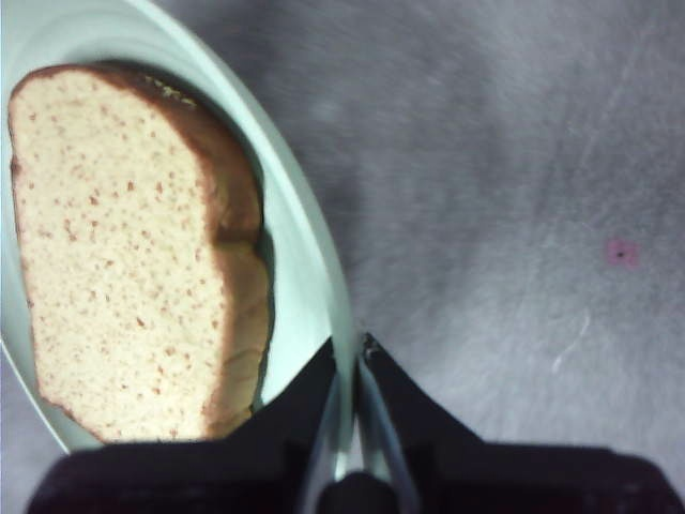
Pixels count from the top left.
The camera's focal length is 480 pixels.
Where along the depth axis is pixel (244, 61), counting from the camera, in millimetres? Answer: Close to 230 mm.
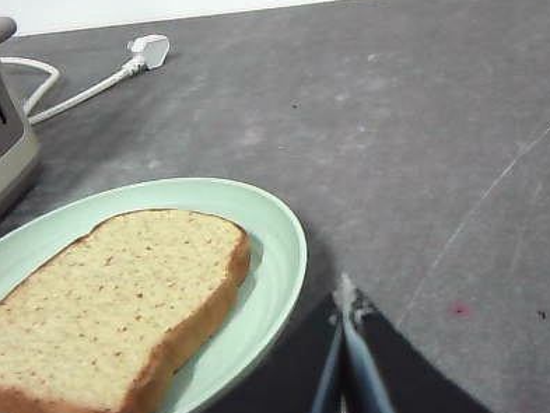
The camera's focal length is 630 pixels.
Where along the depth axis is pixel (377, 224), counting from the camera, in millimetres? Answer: Close to 363 mm.
